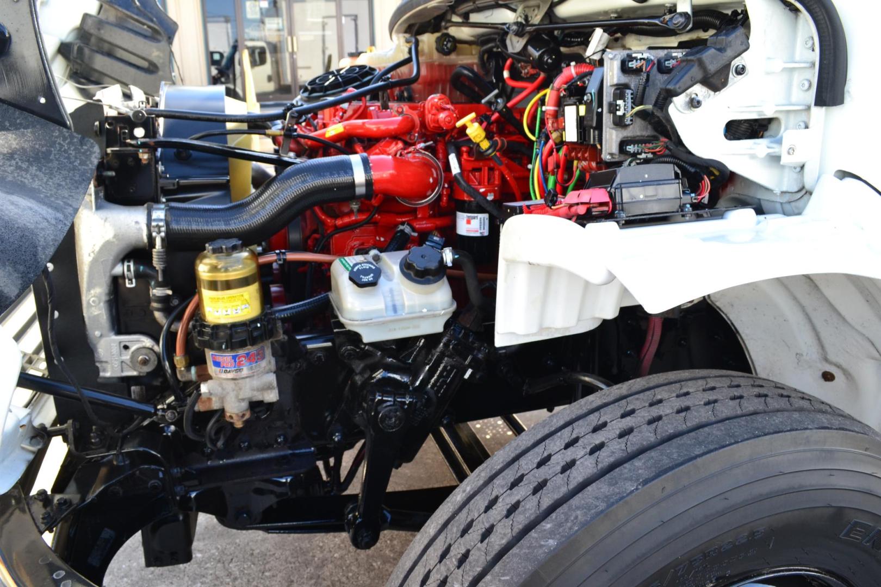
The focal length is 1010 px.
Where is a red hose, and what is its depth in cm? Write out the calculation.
Location: (555, 94)
Edge pixels: (545, 126), (576, 63)
Size in pixels = √((576 - 545)² + (126 - 63)²) = 70 px
True size ≈ 16.0 cm
Depth = focal length × true size / size in pixels = 1010 × 16.0 / 70 = 230.9 cm
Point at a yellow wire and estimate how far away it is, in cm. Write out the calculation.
Location: (528, 113)
Edge pixels: (526, 135), (542, 89)
Size in pixels = √((542 - 526)² + (135 - 89)²) = 49 px
True size ≈ 11.7 cm
Depth = focal length × true size / size in pixels = 1010 × 11.7 / 49 = 241.2 cm
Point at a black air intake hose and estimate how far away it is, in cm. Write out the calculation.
Location: (271, 203)
Edge pixels: (167, 237), (370, 170)
Size in pixels = √((370 - 167)² + (237 - 170)²) = 214 px
True size ≈ 47.1 cm
Depth = focal length × true size / size in pixels = 1010 × 47.1 / 214 = 222.3 cm
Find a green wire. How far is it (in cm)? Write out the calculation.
Location: (534, 153)
Edge pixels: (532, 198), (539, 104)
Size in pixels = √((539 - 532)² + (198 - 104)²) = 94 px
True size ≈ 23.2 cm
Depth = focal length × true size / size in pixels = 1010 × 23.2 / 94 = 249.3 cm
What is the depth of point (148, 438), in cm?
225.5
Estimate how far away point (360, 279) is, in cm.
220.3
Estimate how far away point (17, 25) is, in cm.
193.9
